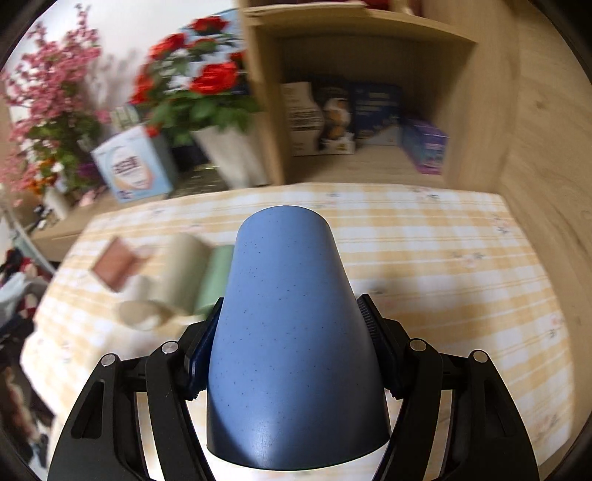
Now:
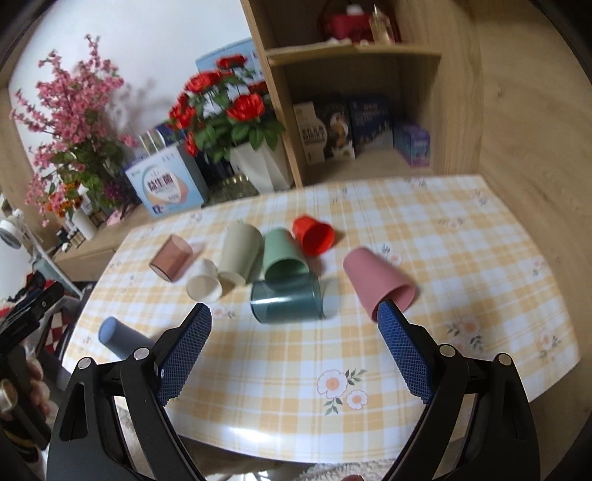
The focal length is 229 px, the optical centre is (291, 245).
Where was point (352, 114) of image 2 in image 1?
[355, 101]
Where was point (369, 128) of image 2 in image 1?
[373, 119]
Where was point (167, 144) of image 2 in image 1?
[138, 122]
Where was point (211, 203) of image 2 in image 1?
[177, 194]
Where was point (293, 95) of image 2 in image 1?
[287, 72]
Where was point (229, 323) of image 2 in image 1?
hidden
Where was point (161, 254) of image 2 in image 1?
[105, 258]
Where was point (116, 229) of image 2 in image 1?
[87, 211]
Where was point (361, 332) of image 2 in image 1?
hidden
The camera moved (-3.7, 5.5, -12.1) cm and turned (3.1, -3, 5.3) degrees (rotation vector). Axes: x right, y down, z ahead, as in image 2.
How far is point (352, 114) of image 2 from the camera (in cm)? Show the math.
In image 1: (355, 101)
Lens distortion: too large to triangulate
Depth ≈ 69.0 cm
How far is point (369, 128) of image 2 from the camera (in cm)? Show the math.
In image 1: (373, 119)
Lens distortion: too large to triangulate
Depth ≈ 72.1 cm
